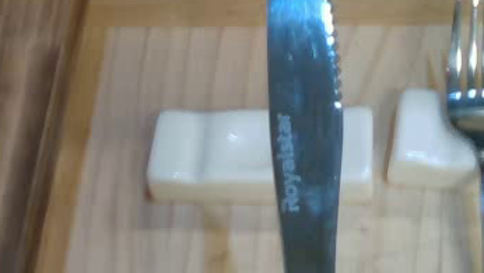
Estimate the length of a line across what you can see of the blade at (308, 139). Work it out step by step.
Physical span ≈ 1.5 cm
Opposite edges: (270, 141), (341, 138)
Span in the image = √((341 − 270)² + (141 − 138)²) = 71 px
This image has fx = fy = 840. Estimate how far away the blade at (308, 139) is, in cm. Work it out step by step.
Depth = focal length × physical span / span in the image = 840 × 1.5 / 71 = 17.7 cm
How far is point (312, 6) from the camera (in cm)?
17.2
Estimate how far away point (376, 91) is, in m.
0.416
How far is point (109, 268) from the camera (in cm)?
40.9
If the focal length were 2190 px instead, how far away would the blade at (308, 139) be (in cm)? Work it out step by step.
Depth = focal length × physical span / span in the image = 2190 × 1.5 / 71 = 46.3 cm
